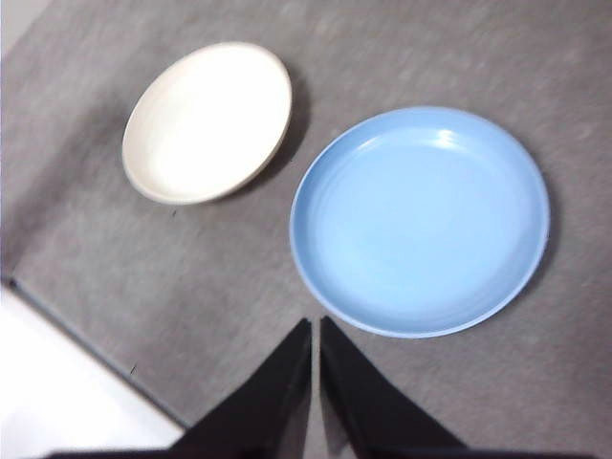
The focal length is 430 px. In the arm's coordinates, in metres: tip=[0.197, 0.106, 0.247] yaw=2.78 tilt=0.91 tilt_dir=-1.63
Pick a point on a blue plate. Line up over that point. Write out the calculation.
Blue plate: at (422, 219)
Where the gripper would land: (423, 407)
Offset right in the image ~ 0.016 m
Offset up in the image ~ 0.143 m
Image right, in the arm's axes = (cos(yaw), sin(yaw)) = (cos(2.78), sin(2.78)) = (-0.935, 0.354)
Image up, in the arm's axes = (-sin(yaw), cos(yaw)) = (-0.354, -0.935)
Move = offset right * image right + offset up * image up = 0.016 * (-0.935, 0.354) + 0.143 * (-0.354, -0.935) = (-0.066, -0.128) m
Goal = tip + move = (0.197, 0.106) + (-0.066, -0.128) = (0.131, -0.022) m
Distance to move = sqrt((-0.066)**2 + (-0.128)**2) = 0.144 m
Lined up to begin with (within 0.02 m)? 0.144 >= 0.02, so no
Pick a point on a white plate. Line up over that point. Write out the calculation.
White plate: at (207, 126)
Where the gripper would land: (423, 407)
Offset right in the image ~ -0.202 m
Offset up in the image ~ 0.291 m
Image right, in the arm's axes = (cos(yaw), sin(yaw)) = (cos(2.78), sin(2.78)) = (-0.935, 0.354)
Image up, in the arm's axes = (-sin(yaw), cos(yaw)) = (-0.354, -0.935)
Move = offset right * image right + offset up * image up = -0.202 * (-0.935, 0.354) + 0.291 * (-0.354, -0.935) = (0.086, -0.344) m
Goal = tip + move = (0.197, 0.106) + (0.086, -0.344) = (0.283, -0.238) m
Distance to move = sqrt(0.086**2 + (-0.344)**2) = 0.355 m
Lined up to begin with (within 0.02 m)? 0.355 >= 0.02, so no
